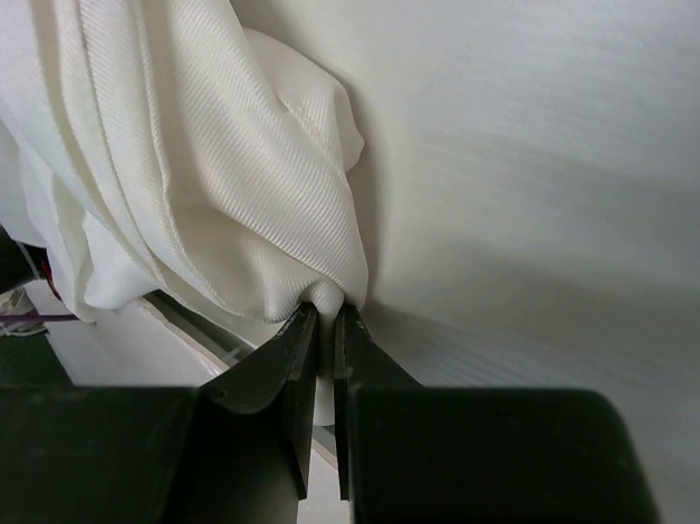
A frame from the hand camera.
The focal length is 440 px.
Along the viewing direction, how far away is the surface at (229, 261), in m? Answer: 0.136 meters
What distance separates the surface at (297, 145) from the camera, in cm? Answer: 11.2 centimeters
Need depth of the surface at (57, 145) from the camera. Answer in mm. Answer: 124 millimeters
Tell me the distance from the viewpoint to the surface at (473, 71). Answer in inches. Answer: 3.6 inches
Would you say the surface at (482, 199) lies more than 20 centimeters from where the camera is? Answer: No
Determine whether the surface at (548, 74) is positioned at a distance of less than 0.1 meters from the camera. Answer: Yes
